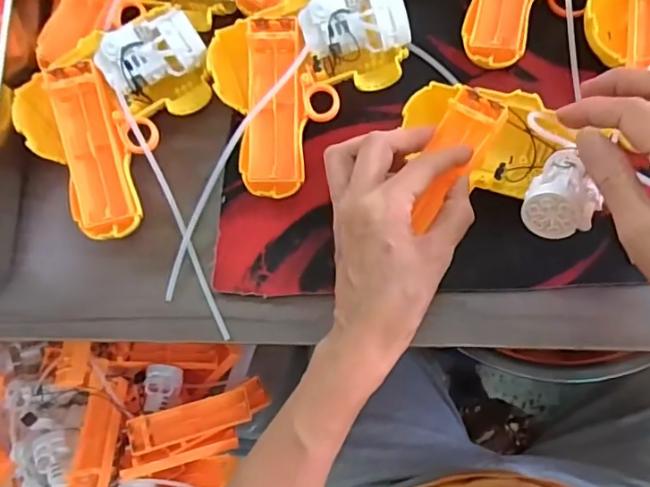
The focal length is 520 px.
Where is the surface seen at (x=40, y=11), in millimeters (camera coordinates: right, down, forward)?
(-208, -171, 452)

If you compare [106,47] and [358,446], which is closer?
[106,47]

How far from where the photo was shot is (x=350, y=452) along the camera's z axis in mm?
450

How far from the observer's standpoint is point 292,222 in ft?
1.219

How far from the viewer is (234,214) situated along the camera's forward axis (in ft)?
1.251

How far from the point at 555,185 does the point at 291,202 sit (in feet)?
0.573

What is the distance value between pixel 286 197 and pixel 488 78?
0.165m

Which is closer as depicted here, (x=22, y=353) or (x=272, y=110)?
(x=272, y=110)

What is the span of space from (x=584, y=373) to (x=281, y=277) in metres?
0.306

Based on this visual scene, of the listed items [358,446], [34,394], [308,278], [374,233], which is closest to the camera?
[374,233]

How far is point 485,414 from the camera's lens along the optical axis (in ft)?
1.689

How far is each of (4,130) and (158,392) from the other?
28.2cm

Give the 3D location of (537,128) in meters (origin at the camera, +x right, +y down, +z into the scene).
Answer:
(0.132, -0.070, 0.315)

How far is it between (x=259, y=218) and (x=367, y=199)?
116 millimetres

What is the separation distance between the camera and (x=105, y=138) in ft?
1.275

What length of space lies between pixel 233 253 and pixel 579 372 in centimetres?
33.8

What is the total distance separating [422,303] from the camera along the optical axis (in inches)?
11.24

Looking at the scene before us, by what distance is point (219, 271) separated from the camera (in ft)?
1.219

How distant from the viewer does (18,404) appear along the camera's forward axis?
1.909 feet

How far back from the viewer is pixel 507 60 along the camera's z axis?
0.357 meters

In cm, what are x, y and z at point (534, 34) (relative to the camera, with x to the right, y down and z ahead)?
(15.4, -15.1, 38.2)

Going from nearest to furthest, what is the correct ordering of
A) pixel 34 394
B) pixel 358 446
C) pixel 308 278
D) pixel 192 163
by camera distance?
pixel 308 278 → pixel 192 163 → pixel 358 446 → pixel 34 394
